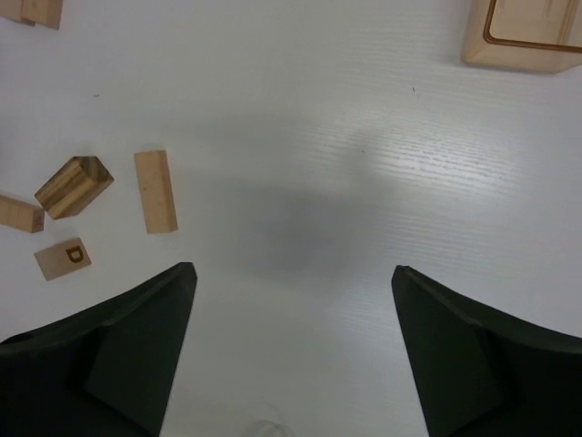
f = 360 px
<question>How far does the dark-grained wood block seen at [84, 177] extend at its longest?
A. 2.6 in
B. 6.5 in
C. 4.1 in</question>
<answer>A. 2.6 in</answer>
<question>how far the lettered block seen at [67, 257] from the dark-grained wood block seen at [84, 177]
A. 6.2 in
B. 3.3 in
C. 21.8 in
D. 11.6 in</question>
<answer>B. 3.3 in</answer>
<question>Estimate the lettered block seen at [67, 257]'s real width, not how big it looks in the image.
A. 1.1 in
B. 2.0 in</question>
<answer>A. 1.1 in</answer>
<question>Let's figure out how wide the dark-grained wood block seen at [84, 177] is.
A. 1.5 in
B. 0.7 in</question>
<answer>A. 1.5 in</answer>
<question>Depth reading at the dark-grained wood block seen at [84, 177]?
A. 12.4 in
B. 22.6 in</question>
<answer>A. 12.4 in</answer>
